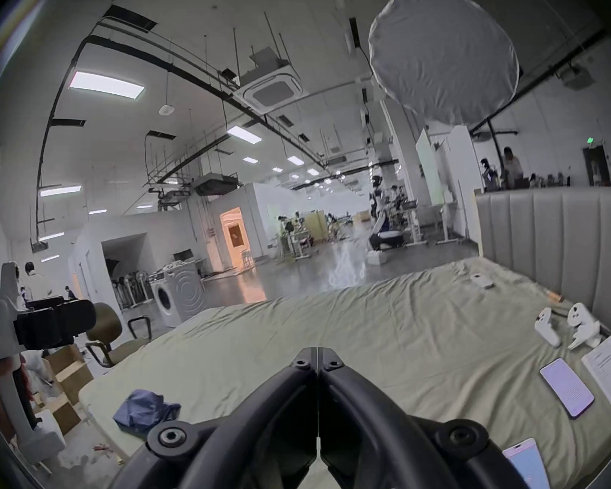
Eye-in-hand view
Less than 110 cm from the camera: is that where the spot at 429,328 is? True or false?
True
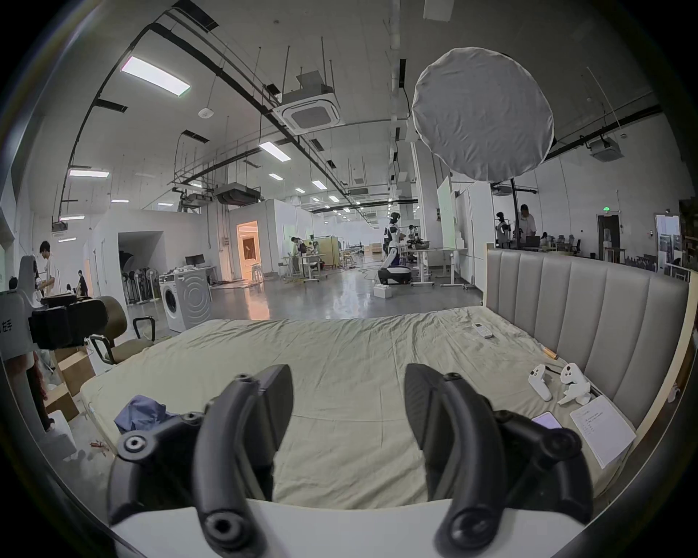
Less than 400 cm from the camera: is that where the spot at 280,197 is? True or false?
False
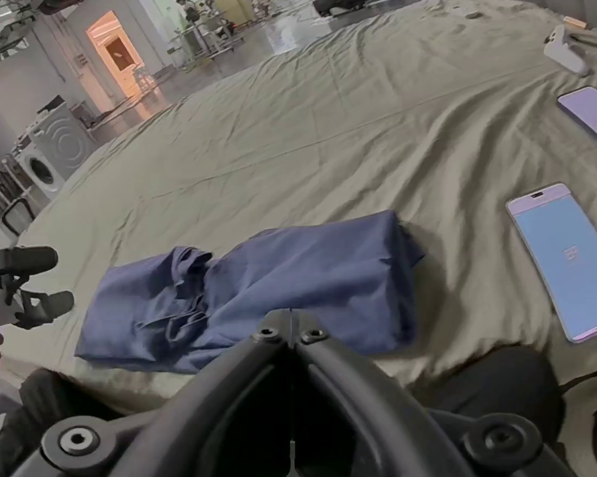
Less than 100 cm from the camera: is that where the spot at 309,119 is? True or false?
True
